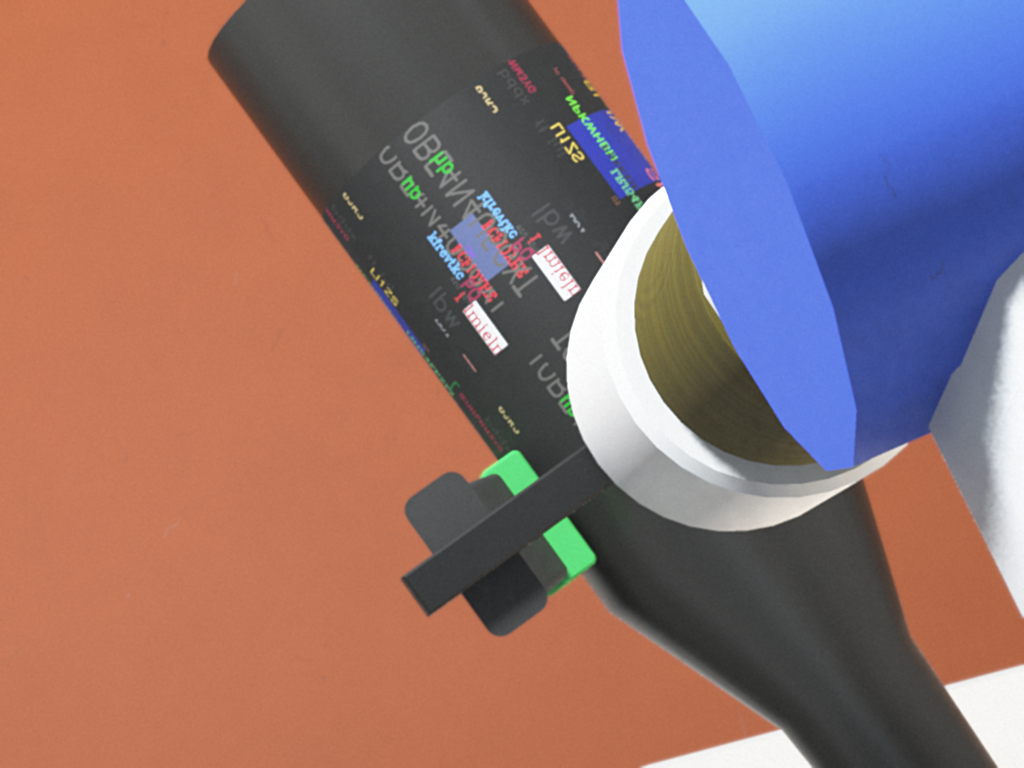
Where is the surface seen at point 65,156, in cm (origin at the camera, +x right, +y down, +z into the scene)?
(-26.0, -13.3, 165.1)

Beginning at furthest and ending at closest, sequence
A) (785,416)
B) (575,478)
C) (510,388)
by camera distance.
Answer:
1. (510,388)
2. (575,478)
3. (785,416)

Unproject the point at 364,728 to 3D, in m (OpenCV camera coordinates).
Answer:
(-0.081, 0.190, 1.560)

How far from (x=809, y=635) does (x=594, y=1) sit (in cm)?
116.7

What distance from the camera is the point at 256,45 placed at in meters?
0.56

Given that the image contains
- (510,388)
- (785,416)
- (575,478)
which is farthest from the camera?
(510,388)

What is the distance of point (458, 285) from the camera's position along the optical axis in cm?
54.7

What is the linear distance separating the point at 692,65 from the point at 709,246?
0.113 ft

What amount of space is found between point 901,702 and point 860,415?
0.27 metres

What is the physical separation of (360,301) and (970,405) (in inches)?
52.81

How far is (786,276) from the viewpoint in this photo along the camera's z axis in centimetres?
29.9

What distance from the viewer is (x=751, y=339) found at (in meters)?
0.33

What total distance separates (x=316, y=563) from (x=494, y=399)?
1043 millimetres

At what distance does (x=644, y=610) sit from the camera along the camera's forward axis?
1.810ft

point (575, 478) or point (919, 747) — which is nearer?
point (575, 478)

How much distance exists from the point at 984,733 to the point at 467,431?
0.74m

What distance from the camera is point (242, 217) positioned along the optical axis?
164.1cm

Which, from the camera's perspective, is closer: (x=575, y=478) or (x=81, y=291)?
(x=575, y=478)

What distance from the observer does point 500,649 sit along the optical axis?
5.160ft

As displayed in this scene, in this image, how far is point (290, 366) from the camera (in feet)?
5.30

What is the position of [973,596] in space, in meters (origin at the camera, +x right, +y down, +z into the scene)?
(0.258, 0.119, 1.582)

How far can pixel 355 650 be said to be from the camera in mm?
1572

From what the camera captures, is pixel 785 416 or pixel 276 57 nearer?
pixel 785 416
